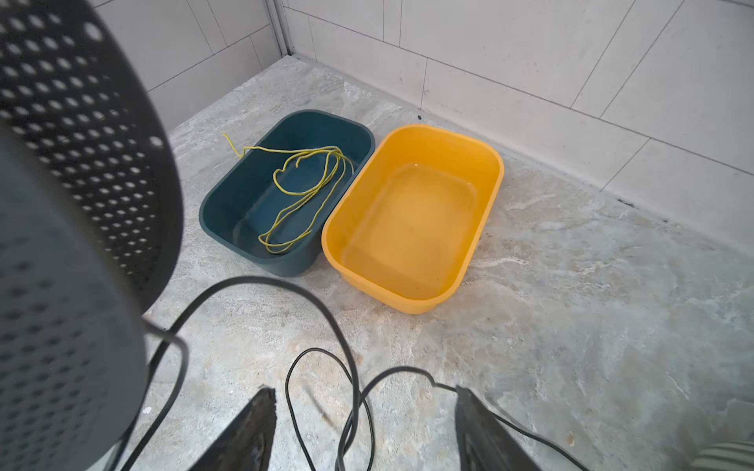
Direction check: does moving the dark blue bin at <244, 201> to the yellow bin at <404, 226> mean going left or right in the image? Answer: Right
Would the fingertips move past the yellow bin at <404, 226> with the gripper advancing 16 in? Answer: Yes
